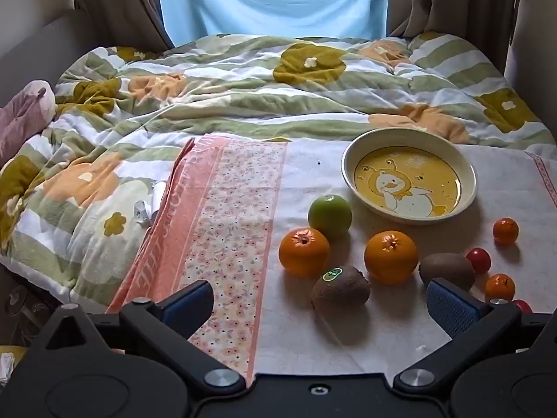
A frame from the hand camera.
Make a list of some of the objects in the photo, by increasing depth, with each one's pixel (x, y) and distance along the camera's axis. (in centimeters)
1. brown kiwi: [344, 287], 32.5 cm
2. orange fruit: [502, 286], 32.6 cm
3. brown kiwi: [455, 268], 33.9 cm
4. orange fruit: [391, 256], 34.2 cm
5. orange fruit: [303, 252], 35.4 cm
6. cherry tomato: [480, 260], 35.8 cm
7. cherry tomato: [505, 230], 38.2 cm
8. green lime: [331, 215], 38.9 cm

